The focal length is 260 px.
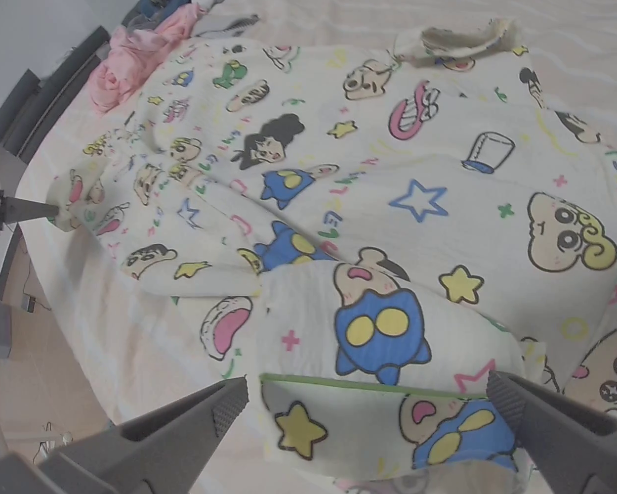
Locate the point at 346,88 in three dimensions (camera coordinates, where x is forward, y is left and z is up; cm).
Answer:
(20.4, -2.8, 14.0)

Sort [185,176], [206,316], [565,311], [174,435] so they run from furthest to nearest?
[185,176] > [206,316] > [565,311] > [174,435]

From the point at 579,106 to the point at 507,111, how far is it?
0.113 m

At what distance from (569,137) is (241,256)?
20.8 cm

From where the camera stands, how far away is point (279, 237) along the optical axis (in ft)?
0.448

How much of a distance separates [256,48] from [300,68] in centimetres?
8.6

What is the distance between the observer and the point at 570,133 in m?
0.094

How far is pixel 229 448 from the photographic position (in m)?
0.137

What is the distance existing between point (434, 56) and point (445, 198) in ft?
0.481

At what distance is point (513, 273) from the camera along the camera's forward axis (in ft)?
0.313

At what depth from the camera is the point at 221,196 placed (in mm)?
164

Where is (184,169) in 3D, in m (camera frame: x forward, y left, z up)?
(0.189, 0.097, 0.058)

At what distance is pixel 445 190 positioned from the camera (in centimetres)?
11.6

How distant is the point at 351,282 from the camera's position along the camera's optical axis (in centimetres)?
11.1

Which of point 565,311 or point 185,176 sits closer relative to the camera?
point 565,311

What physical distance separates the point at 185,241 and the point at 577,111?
0.335 meters

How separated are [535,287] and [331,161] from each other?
0.489 feet

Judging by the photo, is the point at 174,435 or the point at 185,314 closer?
the point at 174,435

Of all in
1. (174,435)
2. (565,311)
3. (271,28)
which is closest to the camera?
(174,435)

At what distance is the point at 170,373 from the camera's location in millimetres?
169

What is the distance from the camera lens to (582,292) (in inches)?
2.81

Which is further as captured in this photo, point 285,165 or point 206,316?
point 285,165

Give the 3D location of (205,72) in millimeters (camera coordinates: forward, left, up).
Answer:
(296, 144, 225)
